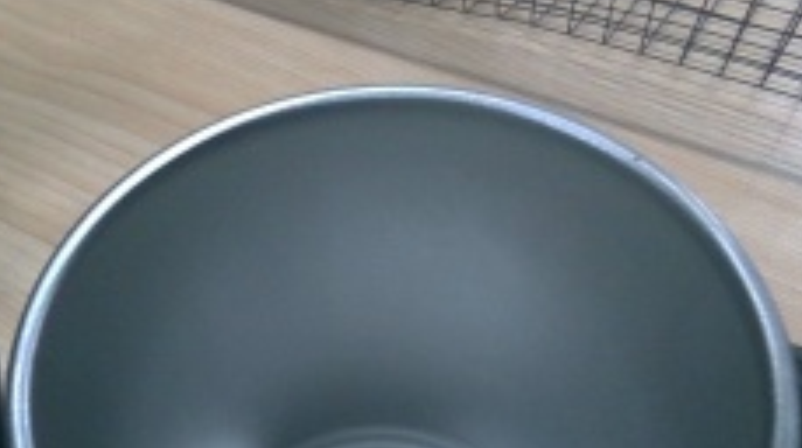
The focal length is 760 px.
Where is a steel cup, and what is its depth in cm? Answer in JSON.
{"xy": [401, 411], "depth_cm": 13.0}
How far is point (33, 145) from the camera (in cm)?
27.3
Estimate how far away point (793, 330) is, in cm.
19.7
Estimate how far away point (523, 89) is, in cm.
26.5
